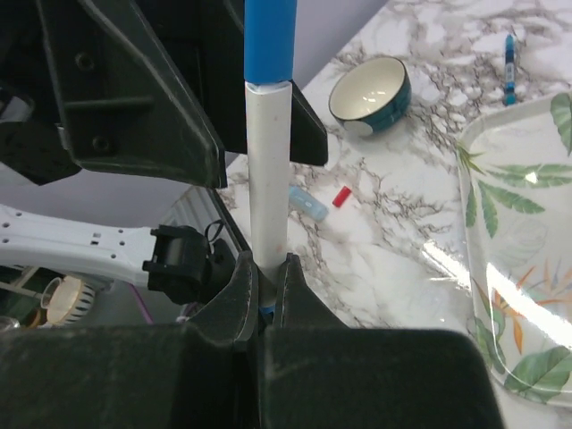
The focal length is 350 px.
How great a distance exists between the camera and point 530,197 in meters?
0.353

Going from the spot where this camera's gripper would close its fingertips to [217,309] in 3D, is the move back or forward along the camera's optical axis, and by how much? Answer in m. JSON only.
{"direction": "back", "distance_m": 0.062}

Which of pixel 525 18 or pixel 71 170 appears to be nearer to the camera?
pixel 71 170

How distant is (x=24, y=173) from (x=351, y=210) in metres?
0.361

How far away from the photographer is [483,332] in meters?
0.314

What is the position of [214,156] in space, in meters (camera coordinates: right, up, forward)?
(-0.019, 0.016, 0.093)

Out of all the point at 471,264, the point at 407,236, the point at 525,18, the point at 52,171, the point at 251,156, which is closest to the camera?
the point at 251,156

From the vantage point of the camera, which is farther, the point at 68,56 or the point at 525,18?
the point at 525,18

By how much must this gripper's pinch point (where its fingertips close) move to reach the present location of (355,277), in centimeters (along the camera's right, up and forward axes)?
(8.8, -5.5, 28.1)

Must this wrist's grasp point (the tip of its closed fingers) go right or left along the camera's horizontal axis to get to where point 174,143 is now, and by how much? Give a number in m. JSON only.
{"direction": "left", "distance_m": 0.027}

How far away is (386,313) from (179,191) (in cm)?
52.1

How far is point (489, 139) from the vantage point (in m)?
0.409

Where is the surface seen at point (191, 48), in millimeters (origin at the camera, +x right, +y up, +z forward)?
(-44, 76, 158)

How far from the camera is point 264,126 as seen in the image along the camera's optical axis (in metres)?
0.092

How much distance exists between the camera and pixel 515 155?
1.254 ft

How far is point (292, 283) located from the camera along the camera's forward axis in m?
0.106

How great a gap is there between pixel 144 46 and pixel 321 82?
0.600m

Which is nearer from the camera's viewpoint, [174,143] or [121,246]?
[174,143]

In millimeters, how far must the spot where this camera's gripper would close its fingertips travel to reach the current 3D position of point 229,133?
64

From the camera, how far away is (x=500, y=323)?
1.047 ft

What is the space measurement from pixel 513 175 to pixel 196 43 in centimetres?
35.7

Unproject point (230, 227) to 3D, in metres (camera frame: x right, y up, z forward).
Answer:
(-0.101, -0.019, 0.612)

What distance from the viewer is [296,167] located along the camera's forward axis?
23.09 inches

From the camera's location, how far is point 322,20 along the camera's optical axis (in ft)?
2.151

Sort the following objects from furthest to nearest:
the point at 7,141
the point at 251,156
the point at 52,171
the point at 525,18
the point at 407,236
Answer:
the point at 525,18 → the point at 407,236 → the point at 52,171 → the point at 7,141 → the point at 251,156

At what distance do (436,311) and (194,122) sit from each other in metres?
0.342
